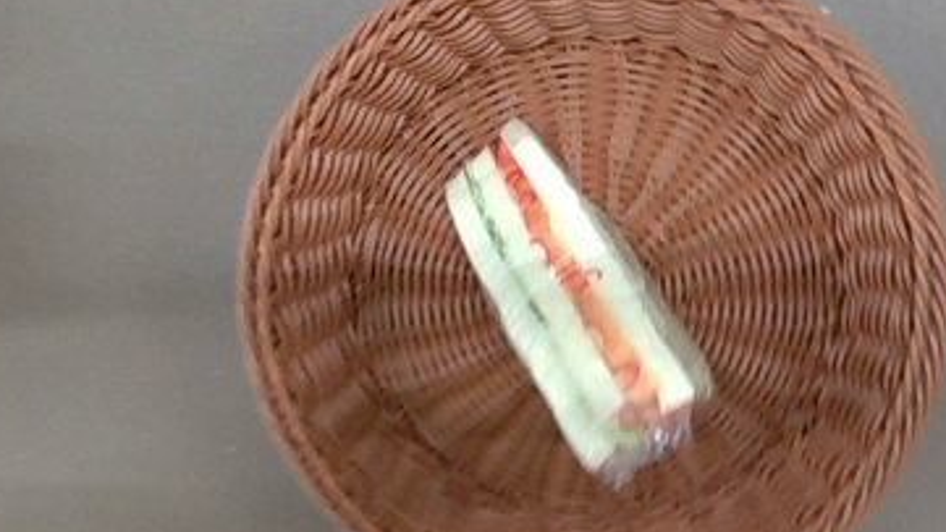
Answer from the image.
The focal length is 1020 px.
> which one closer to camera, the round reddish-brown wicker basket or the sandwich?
the sandwich
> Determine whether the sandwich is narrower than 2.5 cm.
nope
